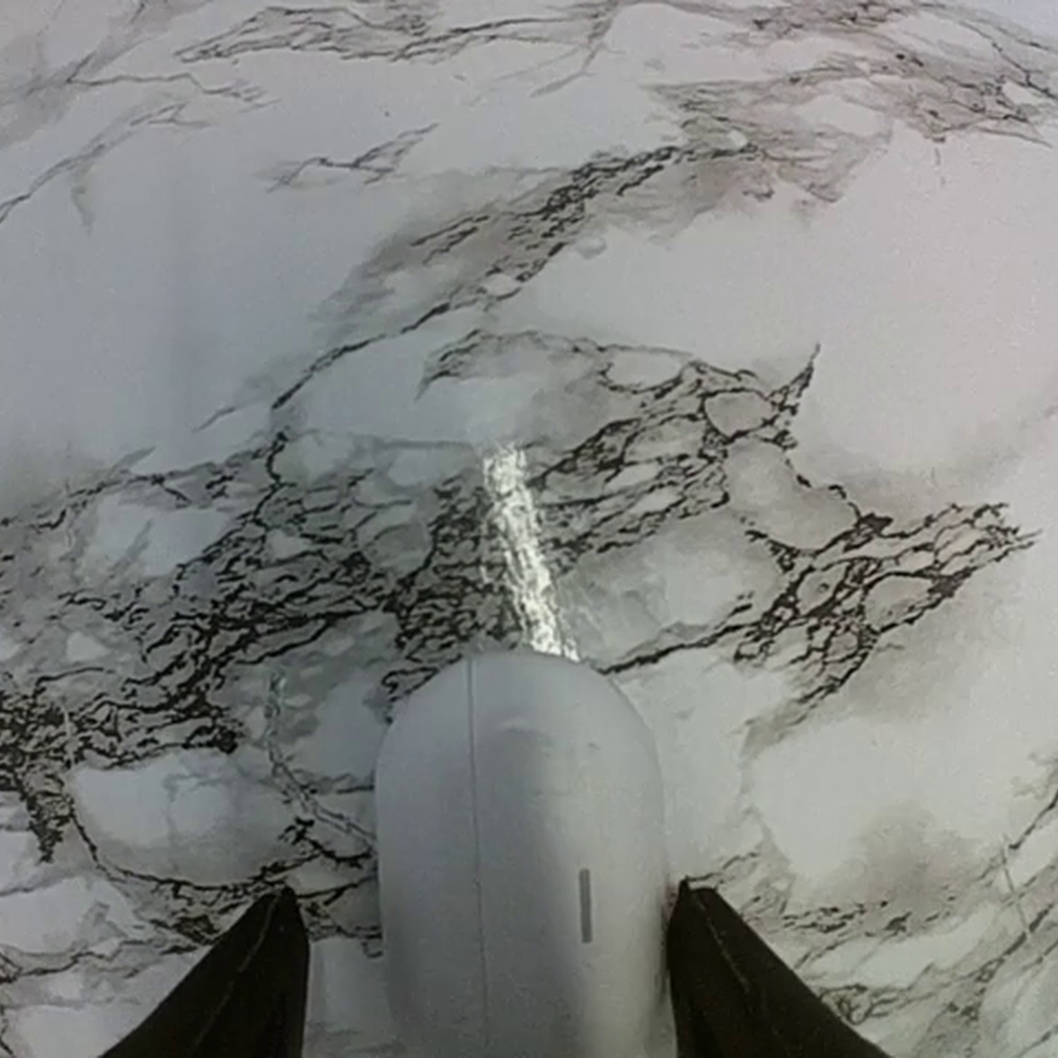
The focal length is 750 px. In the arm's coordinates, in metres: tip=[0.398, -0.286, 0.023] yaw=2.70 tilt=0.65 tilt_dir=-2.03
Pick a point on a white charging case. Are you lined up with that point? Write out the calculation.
White charging case: at (519, 787)
Where the gripper would land if lowered straight down: (488, 931)
Error right in the image: about 0.004 m
Error up in the image: about 0.022 m
Image right, in the arm's axes = (cos(yaw), sin(yaw)) = (cos(2.70), sin(2.70)) = (-0.904, 0.427)
Image up, in the arm's axes = (-sin(yaw), cos(yaw)) = (-0.427, -0.904)
Move = error right * image right + error up * image up = 0.004 * (-0.904, 0.427) + 0.022 * (-0.427, -0.904) = (-0.013, -0.018) m
Goal = tip + move = (0.398, -0.286) + (-0.013, -0.018) = (0.385, -0.304) m
Length of the move = sqrt((-0.013)^2 + (-0.018)^2) = 0.022 m
Lined up (within 0.02 m)? 0.022 >= 0.02, so no
